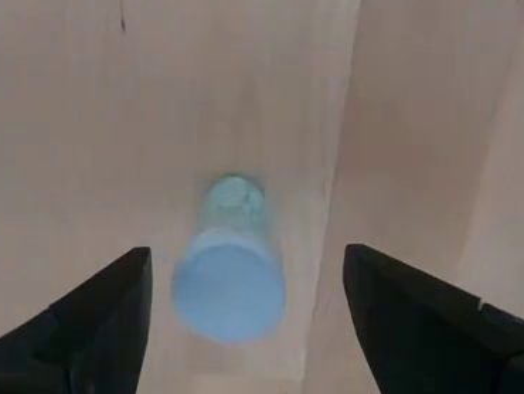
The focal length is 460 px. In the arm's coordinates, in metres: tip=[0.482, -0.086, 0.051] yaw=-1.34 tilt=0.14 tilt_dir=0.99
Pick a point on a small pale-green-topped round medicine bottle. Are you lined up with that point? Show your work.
Small pale-green-topped round medicine bottle: pixel (230, 269)
Where the gripper would land: (249, 271)
Offset right in the image ≈ -0.005 m
Offset up in the image ≈ 0.002 m
Image right, in the arm's axes = (cos(yaw), sin(yaw)) = (cos(-1.34), sin(-1.34)) = (0.229, -0.973)
Image up, in the arm's axes = (-sin(yaw), cos(yaw)) = (0.973, 0.229)
Move = offset right × image right + offset up × image up = -0.005 × (0.229, -0.973) + 0.002 × (0.973, 0.229) = (0.001, 0.005) m
Target = tip + move = (0.482, -0.086) + (0.001, 0.005) = (0.483, -0.081) m
Length of the move = √(0.001² + 0.005²) = 0.005 m
Lined up (within 0.02 m)? 0.005 < 0.02, so yes
